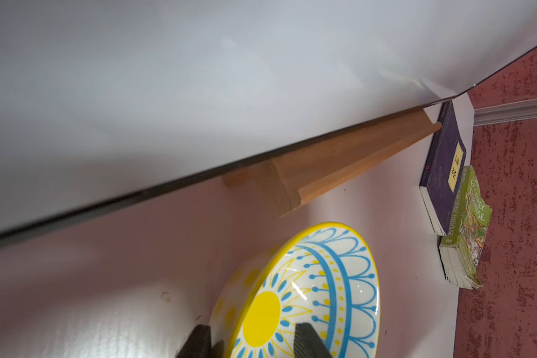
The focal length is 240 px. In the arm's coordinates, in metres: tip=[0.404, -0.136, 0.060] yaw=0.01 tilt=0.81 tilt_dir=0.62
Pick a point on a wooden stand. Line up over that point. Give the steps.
Wooden stand: pixel (295, 177)
Where the gripper would land: (196, 295)
Error right in the picture ~ 0.013 m
Error up in the picture ~ 0.057 m
Picture right, in the arm's axes = (cos(yaw), sin(yaw)) = (cos(0.01), sin(0.01)) = (1.000, 0.010)
Picture up, in the arm's axes = (-sin(yaw), cos(yaw)) = (-0.010, 1.000)
Move = error right * picture right + error up * picture up = 0.013 * (1.000, 0.010) + 0.057 * (-0.010, 1.000) = (0.012, 0.057) m
Target = tip + move = (0.404, -0.136) + (0.012, 0.057) = (0.416, -0.079) m
Distance to move = sqrt(0.012**2 + 0.057**2) = 0.058 m
Lined up to begin with (within 0.02 m)? 0.058 >= 0.02, so no
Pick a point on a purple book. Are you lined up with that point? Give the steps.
Purple book: pixel (441, 176)
Where the gripper would land: (196, 295)
Error right in the picture ~ 0.437 m
Error up in the picture ~ 0.069 m
Picture right, in the arm's axes = (cos(yaw), sin(yaw)) = (cos(0.01), sin(0.01)) = (1.000, 0.010)
Picture up, in the arm's axes = (-sin(yaw), cos(yaw)) = (-0.010, 1.000)
Move = error right * picture right + error up * picture up = 0.437 * (1.000, 0.010) + 0.069 * (-0.010, 1.000) = (0.436, 0.073) m
Target = tip + move = (0.404, -0.136) + (0.436, 0.073) = (0.840, -0.063) m
Distance to move = sqrt(0.436**2 + 0.073**2) = 0.442 m
Lined up (within 0.02 m)? 0.442 >= 0.02, so no
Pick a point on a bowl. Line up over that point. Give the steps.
Bowl: pixel (307, 281)
Where the gripper would land: (196, 295)
Error right in the picture ~ 0.068 m
Error up in the picture ~ -0.004 m
Picture right, in the arm's axes = (cos(yaw), sin(yaw)) = (cos(0.01), sin(0.01)) = (1.000, 0.010)
Picture up, in the arm's axes = (-sin(yaw), cos(yaw)) = (-0.010, 1.000)
Move = error right * picture right + error up * picture up = 0.068 * (1.000, 0.010) + (-0.004) * (-0.010, 1.000) = (0.068, -0.003) m
Target = tip + move = (0.404, -0.136) + (0.068, -0.003) = (0.472, -0.139) m
Distance to move = sqrt(0.068**2 + (-0.003)**2) = 0.068 m
Lined up to begin with (within 0.02 m)? 0.068 >= 0.02, so no
